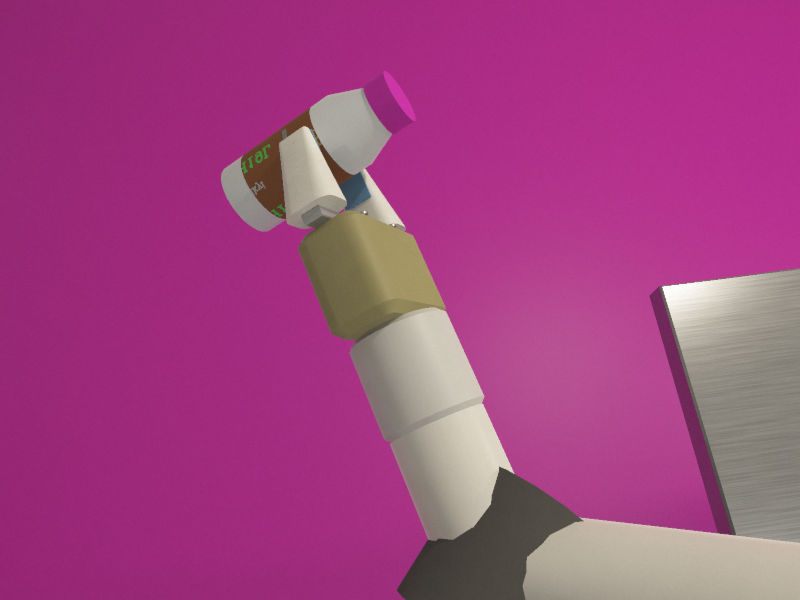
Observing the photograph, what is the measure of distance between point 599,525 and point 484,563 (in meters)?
0.052

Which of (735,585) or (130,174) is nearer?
(735,585)

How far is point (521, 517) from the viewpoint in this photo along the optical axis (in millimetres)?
278

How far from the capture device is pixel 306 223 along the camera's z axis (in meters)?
0.309

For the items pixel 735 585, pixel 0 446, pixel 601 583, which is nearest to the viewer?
pixel 735 585

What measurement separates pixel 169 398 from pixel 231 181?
1.043 meters

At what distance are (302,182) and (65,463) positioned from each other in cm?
117.7

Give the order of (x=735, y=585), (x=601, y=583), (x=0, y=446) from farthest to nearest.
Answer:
1. (x=0, y=446)
2. (x=601, y=583)
3. (x=735, y=585)

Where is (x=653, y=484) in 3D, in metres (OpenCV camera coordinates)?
(0.484, 0.352, 1.237)

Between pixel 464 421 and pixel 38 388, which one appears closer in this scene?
pixel 464 421

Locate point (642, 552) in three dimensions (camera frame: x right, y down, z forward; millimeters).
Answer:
(96, 100, 257)

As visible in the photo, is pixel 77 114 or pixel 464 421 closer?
pixel 464 421

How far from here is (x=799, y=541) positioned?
53.4 centimetres

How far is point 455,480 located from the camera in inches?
11.34

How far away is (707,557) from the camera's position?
0.247 metres

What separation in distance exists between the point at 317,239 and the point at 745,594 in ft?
0.742

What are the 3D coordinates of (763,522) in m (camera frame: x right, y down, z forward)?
(0.302, 0.185, 0.539)

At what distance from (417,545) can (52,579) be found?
26.33 inches

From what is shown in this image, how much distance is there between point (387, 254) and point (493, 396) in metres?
1.025

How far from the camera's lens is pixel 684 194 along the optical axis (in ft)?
4.779

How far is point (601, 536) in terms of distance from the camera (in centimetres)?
26.9

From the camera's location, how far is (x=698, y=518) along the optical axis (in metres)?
1.216

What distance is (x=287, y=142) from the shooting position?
1.090ft
